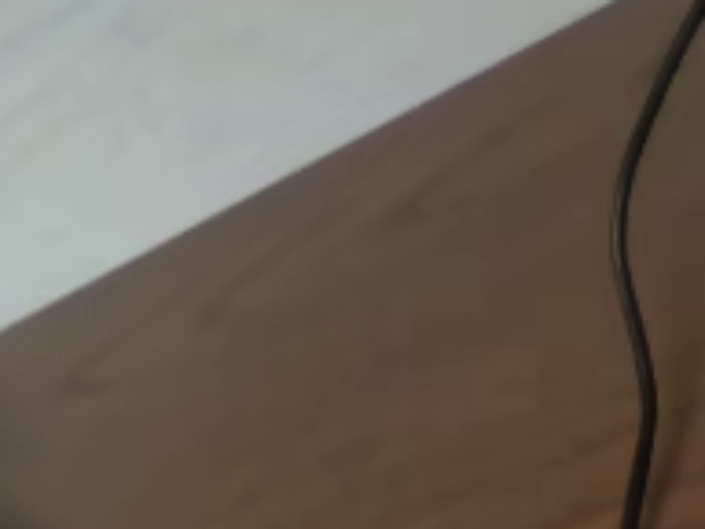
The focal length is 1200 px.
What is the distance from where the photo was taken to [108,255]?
0.701 metres

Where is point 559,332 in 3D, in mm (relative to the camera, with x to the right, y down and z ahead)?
(72, 23, 407)

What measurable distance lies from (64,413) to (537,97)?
0.274m

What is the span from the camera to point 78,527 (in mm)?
496

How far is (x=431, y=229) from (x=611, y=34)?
13.7 cm

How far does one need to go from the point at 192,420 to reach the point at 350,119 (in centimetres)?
20.7

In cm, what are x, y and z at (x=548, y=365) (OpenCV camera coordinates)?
(6.6, 3.4, 39.6)

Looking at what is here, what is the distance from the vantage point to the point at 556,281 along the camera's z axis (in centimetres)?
43.1

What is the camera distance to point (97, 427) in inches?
21.87

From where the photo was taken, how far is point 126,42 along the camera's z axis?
627 mm

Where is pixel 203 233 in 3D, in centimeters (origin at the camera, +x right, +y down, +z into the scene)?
(-8.1, -1.7, 66.1)

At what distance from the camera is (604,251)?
16.87 inches

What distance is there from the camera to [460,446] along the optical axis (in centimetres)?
39.0

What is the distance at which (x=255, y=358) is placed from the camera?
51.8 cm

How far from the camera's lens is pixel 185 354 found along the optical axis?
562mm
